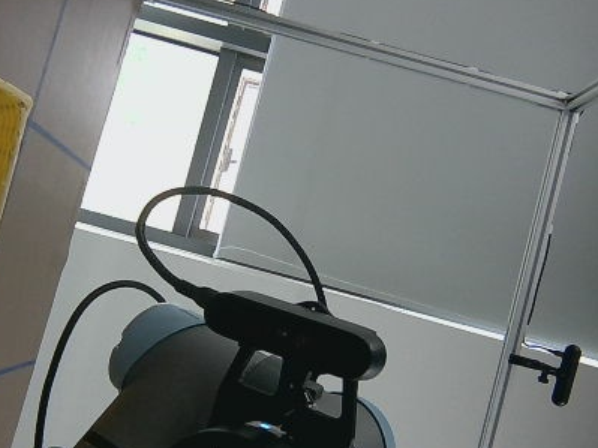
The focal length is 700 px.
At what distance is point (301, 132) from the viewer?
8.652 feet

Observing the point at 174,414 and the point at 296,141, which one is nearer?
the point at 174,414

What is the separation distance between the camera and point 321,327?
1.083 feet

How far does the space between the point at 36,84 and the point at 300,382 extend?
0.788 meters

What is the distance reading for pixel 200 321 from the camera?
19.48 inches

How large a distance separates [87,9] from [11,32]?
27.5 cm

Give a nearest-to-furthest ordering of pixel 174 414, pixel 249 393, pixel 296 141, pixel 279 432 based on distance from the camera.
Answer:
pixel 279 432 → pixel 249 393 → pixel 174 414 → pixel 296 141

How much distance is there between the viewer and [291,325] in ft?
1.102

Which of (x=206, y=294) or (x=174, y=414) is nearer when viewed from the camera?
(x=206, y=294)

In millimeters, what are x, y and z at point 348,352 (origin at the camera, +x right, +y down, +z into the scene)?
(23, 60, 323)

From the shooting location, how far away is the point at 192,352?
0.449 metres

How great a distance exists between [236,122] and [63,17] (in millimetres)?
1800

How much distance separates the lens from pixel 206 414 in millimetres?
406

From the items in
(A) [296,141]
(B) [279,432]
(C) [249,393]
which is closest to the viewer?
(B) [279,432]

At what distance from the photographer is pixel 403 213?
2632mm

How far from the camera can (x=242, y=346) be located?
364 mm

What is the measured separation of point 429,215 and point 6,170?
6.648 feet

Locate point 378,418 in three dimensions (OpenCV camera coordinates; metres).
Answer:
(0.054, 0.132, 0.470)

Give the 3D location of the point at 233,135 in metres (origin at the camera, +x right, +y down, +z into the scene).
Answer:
(-0.266, -0.356, 2.812)

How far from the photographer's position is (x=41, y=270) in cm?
122.1

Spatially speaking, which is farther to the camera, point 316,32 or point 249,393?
point 316,32

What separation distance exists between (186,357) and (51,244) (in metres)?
0.881

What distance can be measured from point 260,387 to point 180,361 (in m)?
0.083
